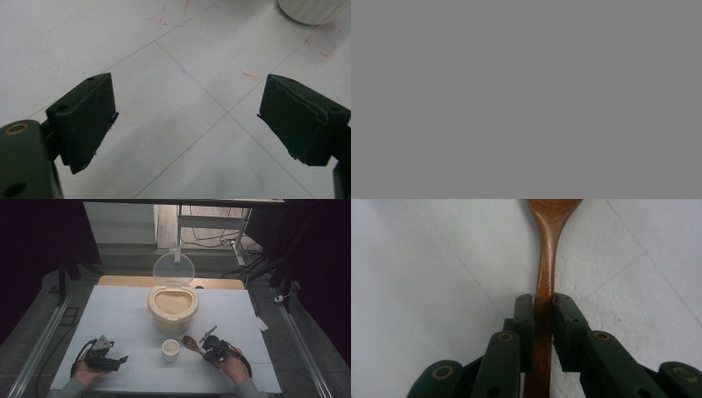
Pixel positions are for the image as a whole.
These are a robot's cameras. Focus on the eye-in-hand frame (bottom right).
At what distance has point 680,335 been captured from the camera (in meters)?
0.111

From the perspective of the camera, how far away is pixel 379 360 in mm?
112

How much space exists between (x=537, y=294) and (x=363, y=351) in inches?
4.53

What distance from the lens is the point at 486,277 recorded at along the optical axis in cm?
11.0

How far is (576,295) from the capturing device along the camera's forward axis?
0.110m

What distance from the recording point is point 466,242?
10.9 cm

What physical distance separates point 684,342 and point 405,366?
0.175m

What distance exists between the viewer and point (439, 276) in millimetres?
110

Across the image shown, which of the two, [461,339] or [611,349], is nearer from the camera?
[611,349]

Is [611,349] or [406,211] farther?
[406,211]

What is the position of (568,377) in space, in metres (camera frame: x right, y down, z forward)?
(0.026, 0.050, 0.112)

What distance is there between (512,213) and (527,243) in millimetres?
20

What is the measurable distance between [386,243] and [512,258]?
7.9 cm

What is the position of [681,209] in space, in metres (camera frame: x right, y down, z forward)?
(0.093, -0.053, 0.107)

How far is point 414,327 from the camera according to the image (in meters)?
0.111

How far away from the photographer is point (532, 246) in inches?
4.28

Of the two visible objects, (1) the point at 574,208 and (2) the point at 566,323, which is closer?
(2) the point at 566,323
